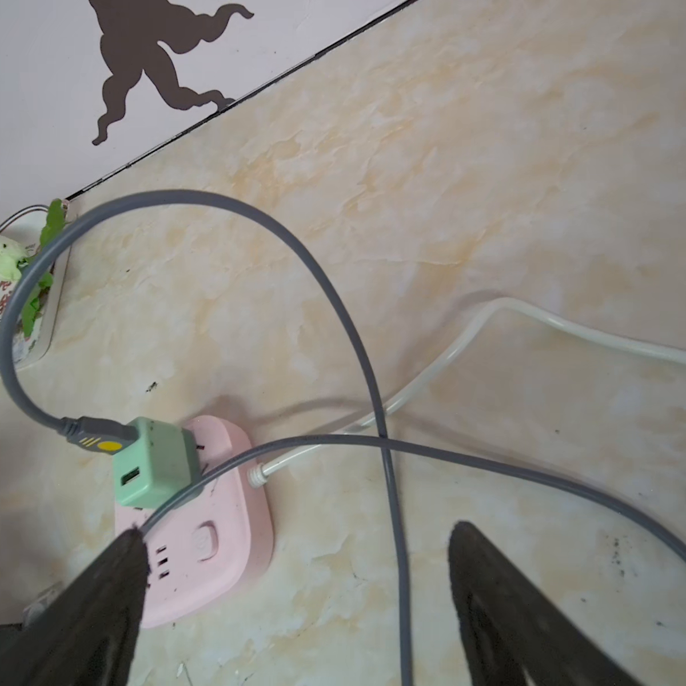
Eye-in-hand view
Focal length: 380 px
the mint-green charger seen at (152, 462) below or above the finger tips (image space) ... above
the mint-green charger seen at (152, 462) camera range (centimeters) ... 20.5
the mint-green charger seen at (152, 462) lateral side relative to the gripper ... left
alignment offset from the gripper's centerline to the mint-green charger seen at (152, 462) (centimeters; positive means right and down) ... (-7.9, 6.2)
